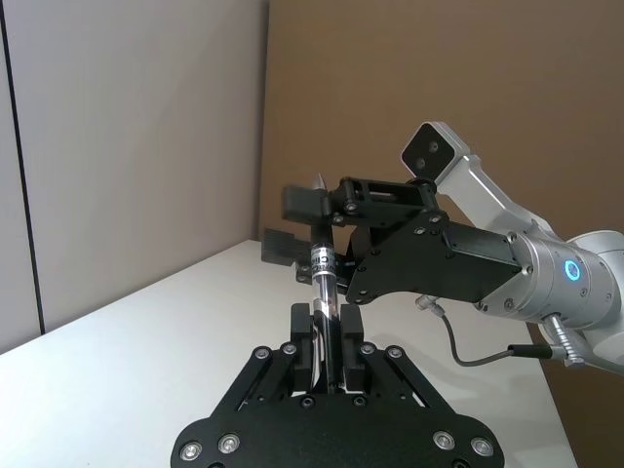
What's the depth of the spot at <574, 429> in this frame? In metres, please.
about 0.685 m
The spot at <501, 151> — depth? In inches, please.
about 24.4 in
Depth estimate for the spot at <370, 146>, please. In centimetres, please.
about 69.6 cm
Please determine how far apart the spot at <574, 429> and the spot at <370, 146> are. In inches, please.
about 24.8 in
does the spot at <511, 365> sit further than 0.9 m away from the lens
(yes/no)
no
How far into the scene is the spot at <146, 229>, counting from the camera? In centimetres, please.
about 53.5 cm
